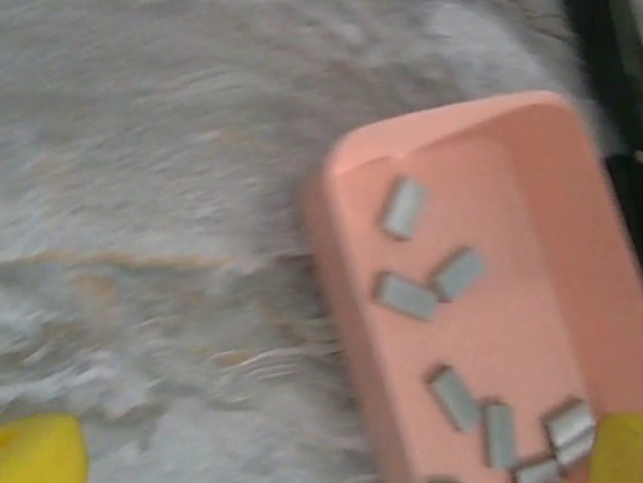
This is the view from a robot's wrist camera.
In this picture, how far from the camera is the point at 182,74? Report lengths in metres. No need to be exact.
about 0.25 metres
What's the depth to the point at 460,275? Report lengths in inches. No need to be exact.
about 11 inches
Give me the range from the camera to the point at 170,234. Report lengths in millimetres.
about 237 millimetres
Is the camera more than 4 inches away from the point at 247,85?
yes
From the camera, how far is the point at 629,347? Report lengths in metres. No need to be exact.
about 0.28 metres
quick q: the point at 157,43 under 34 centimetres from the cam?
yes
